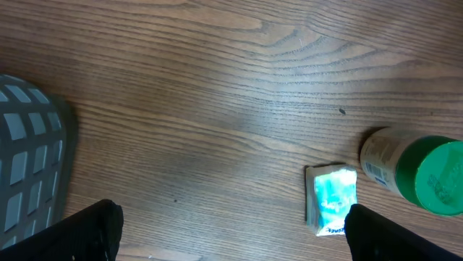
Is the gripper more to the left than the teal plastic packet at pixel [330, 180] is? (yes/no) yes
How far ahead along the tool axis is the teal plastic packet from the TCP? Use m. 0.131 m
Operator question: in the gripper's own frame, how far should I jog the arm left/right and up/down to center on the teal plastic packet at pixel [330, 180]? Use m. right: 0.104 m; down: 0.084 m
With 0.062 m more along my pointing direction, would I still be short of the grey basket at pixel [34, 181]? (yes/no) yes
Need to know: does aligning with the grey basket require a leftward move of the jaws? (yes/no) yes
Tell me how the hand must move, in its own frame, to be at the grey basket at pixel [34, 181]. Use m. left: 0.159 m; down: 0.047 m; forward: 0.079 m
